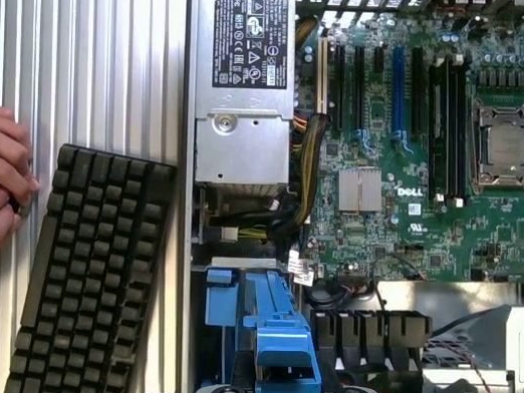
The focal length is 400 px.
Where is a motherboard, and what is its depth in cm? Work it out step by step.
Pixel: (446, 171)
Edges: (434, 13), (434, 279)
Apparent span = 279 - 13 = 266 px
Actual span: about 28.7 cm
Distance from the camera = focal length * actual span / apparent span = 400 * 28.7 / 266 = 43.2 cm
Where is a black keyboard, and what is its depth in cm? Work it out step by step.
Pixel: (88, 301)
Edges: (27, 293), (146, 320)
Apparent span = sqrt((146 - 27)^2 + (320 - 293)^2) = 122 px
Actual span: about 12.4 cm
Distance from the camera = focal length * actual span / apparent span = 400 * 12.4 / 122 = 40.7 cm
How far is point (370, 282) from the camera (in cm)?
42.1
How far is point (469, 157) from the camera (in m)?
0.41
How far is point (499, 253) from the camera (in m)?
0.41
